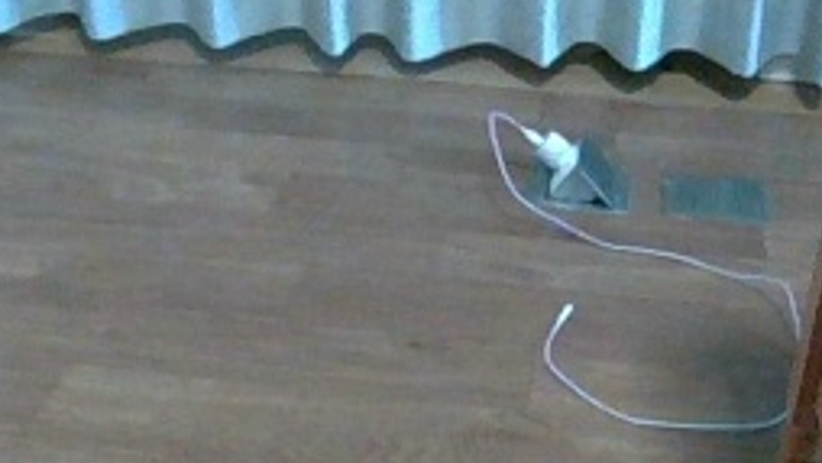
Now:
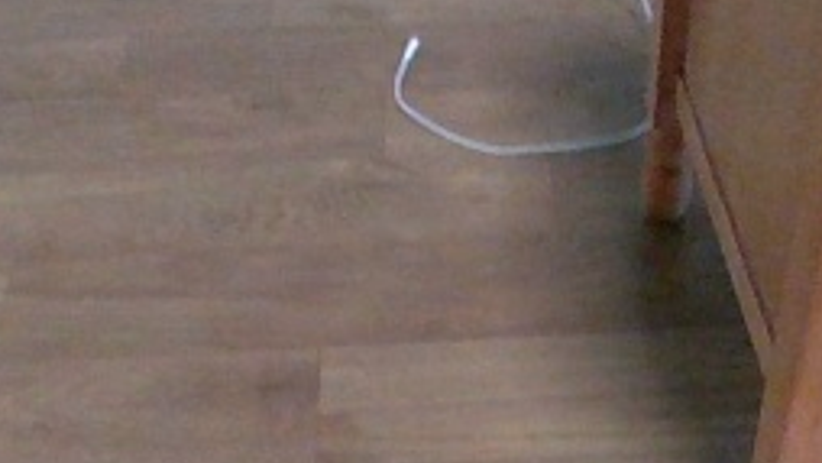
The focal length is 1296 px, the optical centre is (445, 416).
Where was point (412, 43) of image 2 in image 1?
[566, 309]
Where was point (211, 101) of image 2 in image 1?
[372, 335]
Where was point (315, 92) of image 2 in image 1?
[470, 340]
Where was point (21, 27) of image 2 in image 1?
[208, 243]
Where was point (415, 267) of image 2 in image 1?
out of view
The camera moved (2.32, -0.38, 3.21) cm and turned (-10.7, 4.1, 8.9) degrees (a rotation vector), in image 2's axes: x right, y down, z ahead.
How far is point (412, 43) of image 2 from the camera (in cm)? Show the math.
In image 1: (566, 309)
Lens distortion: small
Without the rotation = (566, 309) rotated by (10.7, -4.1, -8.9) degrees = (438, 49)
Shift in x = 438 − 412 = 26 px
Pixels from centre = 438 − 445 = -7 px
Depth = (focal length × move right − pixels from centre × move ahead) / shift = (1296 × 2.32 − (-7) × 3.21) / 26 = (3006.72 − (-22.47)) / 26 = 3029.19 / 26 = 116.5 cm
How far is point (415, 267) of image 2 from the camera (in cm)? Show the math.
In image 1: out of view, so can't triangulate
Depth ≈ 96.1 cm
